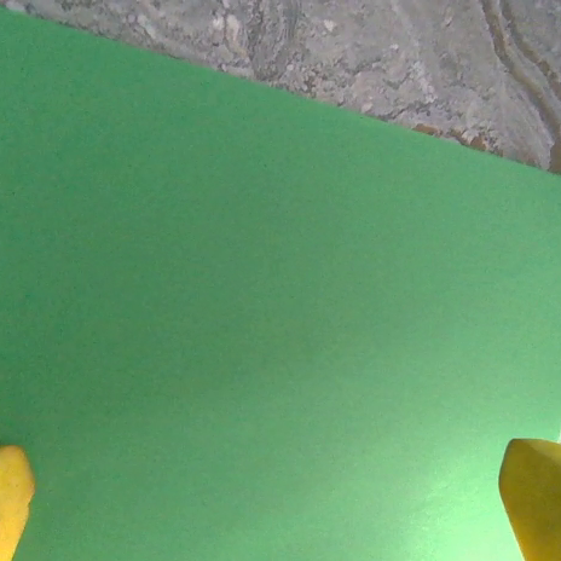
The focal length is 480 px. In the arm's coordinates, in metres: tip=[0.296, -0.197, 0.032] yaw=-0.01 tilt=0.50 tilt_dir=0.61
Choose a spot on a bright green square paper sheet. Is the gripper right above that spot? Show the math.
Bright green square paper sheet: at (265, 321)
Going straight down, the gripper lands at: (229, 431)
Gap right in the picture ≈ 0.009 m
Gap up in the picture ≈ 0.025 m
Picture right, in the arm's axes = (cos(yaw), sin(yaw)) = (cos(-0.01), sin(-0.01)) = (1.000, -0.010)
Picture up, in the arm's axes = (-sin(yaw), cos(yaw)) = (0.010, 1.000)
Move = gap right × picture right + gap up × picture up = 0.009 × (1.000, -0.010) + 0.025 × (0.010, 1.000) = (0.009, 0.025) m
Target = tip + move = (0.296, -0.197) + (0.009, 0.025) = (0.305, -0.172) m
Length of the move = √(0.009² + 0.025²) = 0.027 m
Lined up (within 0.02 m)? 0.027 ≥ 0.02, so no
